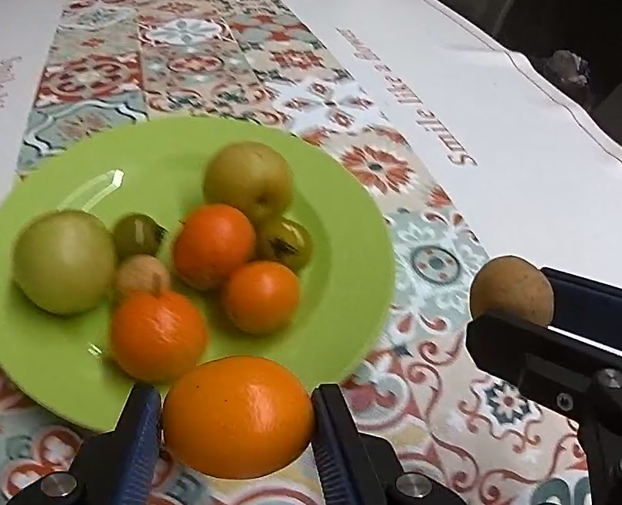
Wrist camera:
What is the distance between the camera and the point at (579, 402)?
9.8 centimeters

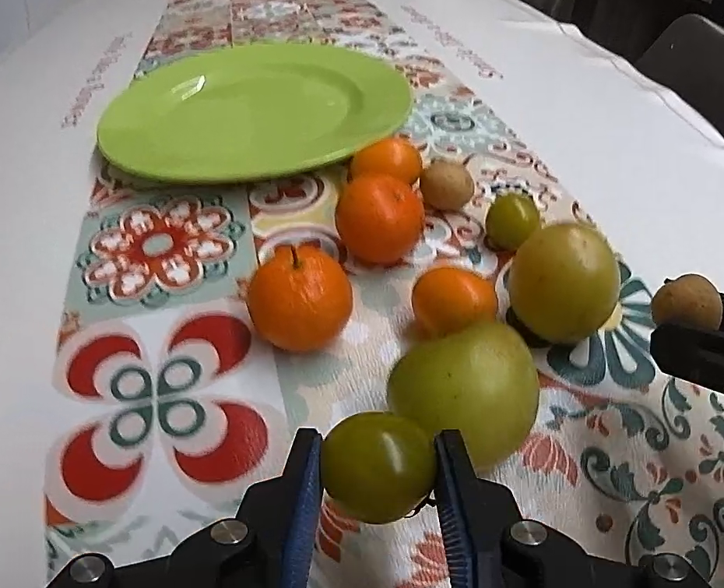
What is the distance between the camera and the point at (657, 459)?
15.8 centimeters

